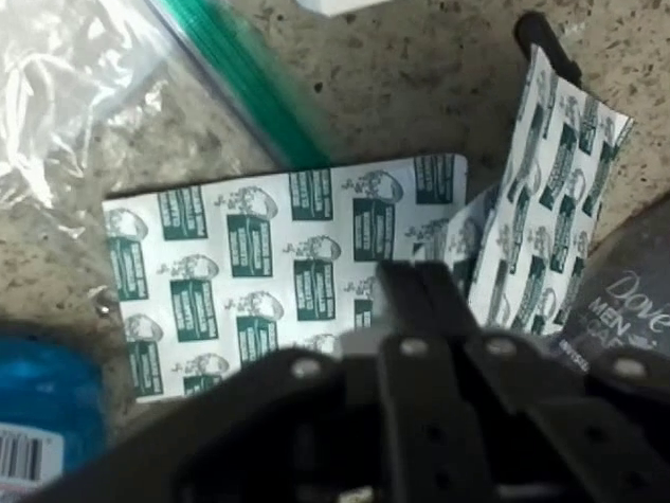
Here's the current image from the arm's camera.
Along the camera's viewing axis, the zip bag at (51,68) is 9.8 inches out.
Seen from the camera, the spot at (25,195) lies at a depth of 10.4 inches.
From the viewpoint of this photo, the spot at (631,292) is 12.8 inches away.
The spot at (232,66) sits 10.3 inches from the camera.
From the camera's viewpoint, the closer of the spot at (447,166) and the spot at (46,130) is the spot at (46,130).
The spot at (25,195) and the zip bag at (51,68) are 1.8 inches apart.
From where the picture was taken, the spot at (465,66) is about 11.4 inches away.
Straight-line distance, the spot at (631,292) to the spot at (96,279): 8.3 inches.
